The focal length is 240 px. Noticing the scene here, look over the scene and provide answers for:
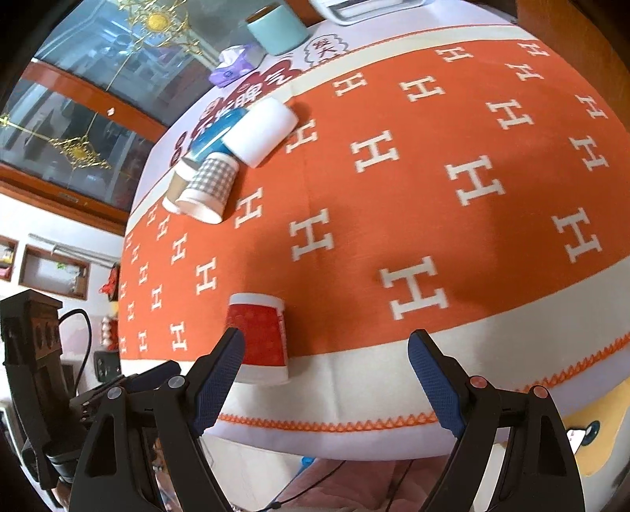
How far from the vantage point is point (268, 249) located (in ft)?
0.902

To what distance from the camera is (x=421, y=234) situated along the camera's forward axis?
0.659 feet

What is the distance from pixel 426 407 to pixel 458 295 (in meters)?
0.098

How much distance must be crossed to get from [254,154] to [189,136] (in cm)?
40.1

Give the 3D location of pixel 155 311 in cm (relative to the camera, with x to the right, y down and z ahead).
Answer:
(-33.3, 8.0, 38.4)

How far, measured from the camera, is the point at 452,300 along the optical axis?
0.178m

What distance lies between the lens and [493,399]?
0.201 ft

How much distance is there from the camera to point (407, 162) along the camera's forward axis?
0.716ft

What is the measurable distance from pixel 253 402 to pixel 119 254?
1.765 m

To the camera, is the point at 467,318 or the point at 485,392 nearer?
the point at 485,392

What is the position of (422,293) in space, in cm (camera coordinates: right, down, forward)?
(8.1, 1.9, 19.1)

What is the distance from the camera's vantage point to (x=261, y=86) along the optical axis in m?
0.393

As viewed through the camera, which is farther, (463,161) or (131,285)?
(131,285)

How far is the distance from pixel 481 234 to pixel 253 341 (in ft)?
0.708

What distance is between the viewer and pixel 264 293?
0.265 metres

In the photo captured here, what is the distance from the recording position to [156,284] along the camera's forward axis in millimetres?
397

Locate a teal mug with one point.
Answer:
[277,28]

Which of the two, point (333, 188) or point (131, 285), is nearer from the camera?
point (333, 188)
